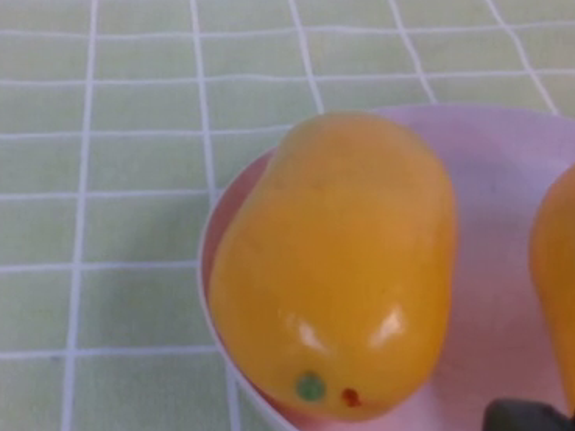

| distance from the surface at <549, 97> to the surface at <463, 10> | 8.1 centimeters |
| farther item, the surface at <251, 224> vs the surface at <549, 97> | The surface at <549, 97> |
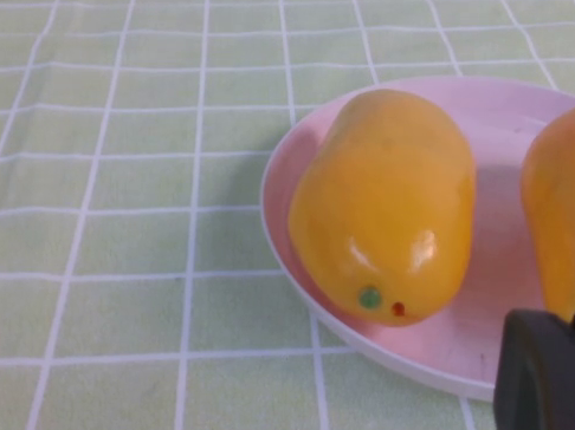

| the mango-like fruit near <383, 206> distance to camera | 23.1 centimeters |
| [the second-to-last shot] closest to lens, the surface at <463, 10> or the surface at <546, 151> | The surface at <546, 151> |
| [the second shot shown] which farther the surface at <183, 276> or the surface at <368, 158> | The surface at <183, 276> |
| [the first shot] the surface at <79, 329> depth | 28.8 centimeters |
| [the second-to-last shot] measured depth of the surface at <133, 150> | 36.5 centimeters |
